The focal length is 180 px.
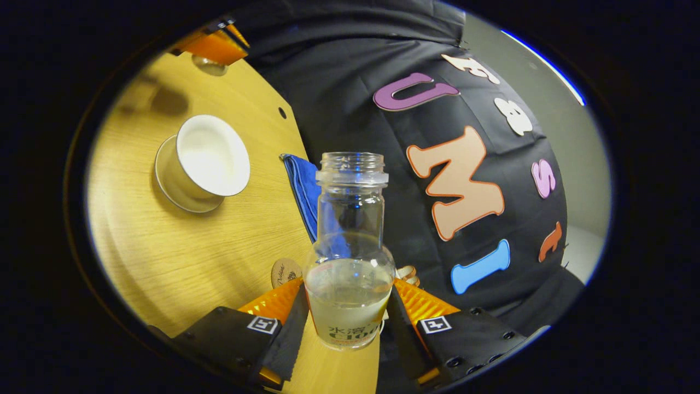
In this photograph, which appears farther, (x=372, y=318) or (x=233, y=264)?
(x=233, y=264)

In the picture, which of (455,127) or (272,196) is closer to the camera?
(272,196)

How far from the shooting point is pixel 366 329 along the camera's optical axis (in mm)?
92

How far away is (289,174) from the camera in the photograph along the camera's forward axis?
1.440ft

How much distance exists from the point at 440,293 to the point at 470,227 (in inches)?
11.67

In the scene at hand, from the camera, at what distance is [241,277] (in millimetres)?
173

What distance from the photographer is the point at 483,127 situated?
502 millimetres

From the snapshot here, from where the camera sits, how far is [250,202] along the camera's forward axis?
267mm

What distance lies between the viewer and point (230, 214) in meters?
0.21

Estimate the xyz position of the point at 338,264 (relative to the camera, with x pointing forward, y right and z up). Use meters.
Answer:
(0.089, -0.006, -0.038)

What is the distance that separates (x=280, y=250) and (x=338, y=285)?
224mm

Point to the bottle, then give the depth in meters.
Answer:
(350, 257), 0.089 meters

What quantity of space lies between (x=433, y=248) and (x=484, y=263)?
0.808 ft

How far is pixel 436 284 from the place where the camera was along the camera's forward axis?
51.5cm

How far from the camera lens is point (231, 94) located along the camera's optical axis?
286 mm

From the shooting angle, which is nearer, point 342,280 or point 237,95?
point 342,280

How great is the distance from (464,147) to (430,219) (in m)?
0.33

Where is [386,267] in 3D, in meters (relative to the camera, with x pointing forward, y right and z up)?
(0.094, 0.021, -0.044)

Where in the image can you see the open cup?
(210, 156)
